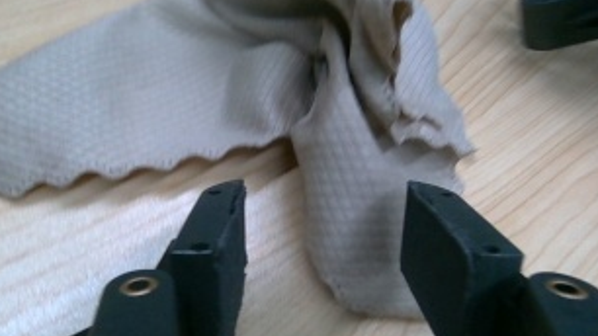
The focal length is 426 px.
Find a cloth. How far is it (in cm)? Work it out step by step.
Location: (260, 104)
Endpoints: (57, 40), (456, 161)
Span in the image = √((456 - 57)² + (161 - 40)²) = 417 px
Physical span ≈ 14.4 cm
Depth = focal length · physical span / span in the image = 426 · 14.4 / 417 = 14.7 cm
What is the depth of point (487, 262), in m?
0.069
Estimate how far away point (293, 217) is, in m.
0.130
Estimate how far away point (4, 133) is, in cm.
12.7
